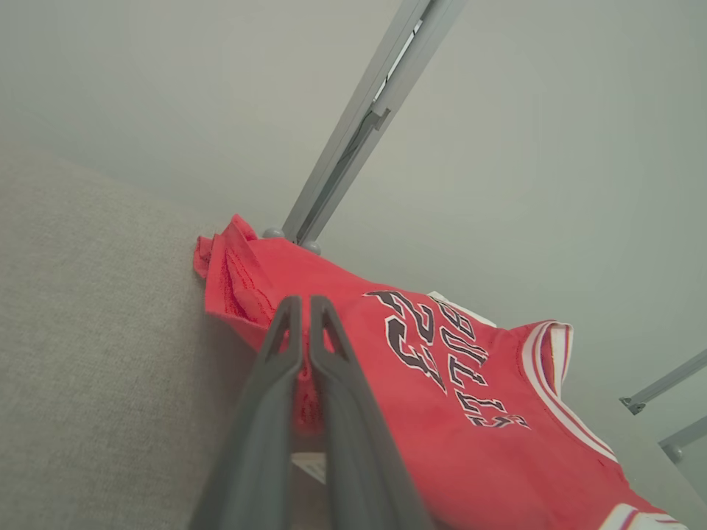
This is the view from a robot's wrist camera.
The spot at pixel (672, 208) appears at a camera distance of 723 mm.
The grey metal post located at (356, 125) appears at a camera distance of 576 mm.
The spot at pixel (620, 152) appears at a camera distance of 651 mm.
The spot at pixel (137, 256) appears at a camera distance of 238 mm.
The spot at pixel (518, 211) appears at a camera distance of 696 mm.
The spot at pixel (484, 258) appears at a camera distance of 749 mm.
From the lens, the spot at pixel (121, 312) is about 193 mm away.
The camera is separated from the spot at pixel (585, 150) by 644 mm.
